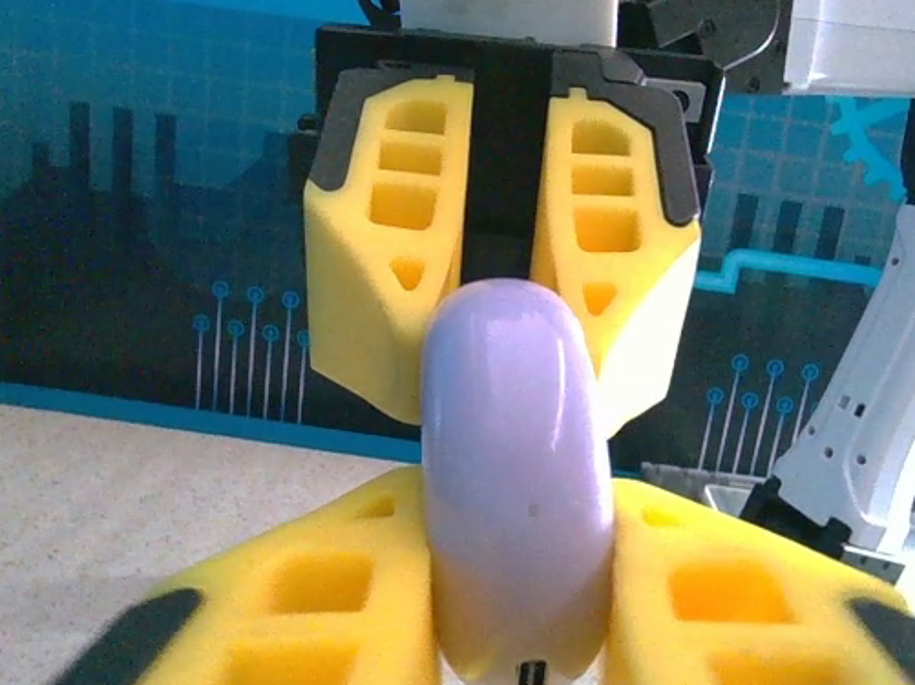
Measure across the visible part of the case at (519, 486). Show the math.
Physical span ≈ 1.9 cm
Edge pixels: (425, 494), (612, 479)
Span in pixels = √((612 − 425)² + (494 − 479)²) = 188 px
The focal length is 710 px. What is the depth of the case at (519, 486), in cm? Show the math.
Distance = focal length × physical span / span in pixels = 710 × 1.9 / 188 = 7.2 cm
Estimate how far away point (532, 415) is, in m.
0.07
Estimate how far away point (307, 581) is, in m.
0.07
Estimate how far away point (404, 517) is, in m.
0.07
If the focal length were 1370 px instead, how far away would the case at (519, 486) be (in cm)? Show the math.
Distance = focal length × physical span / span in pixels = 1370 × 1.9 / 188 = 13.8 cm
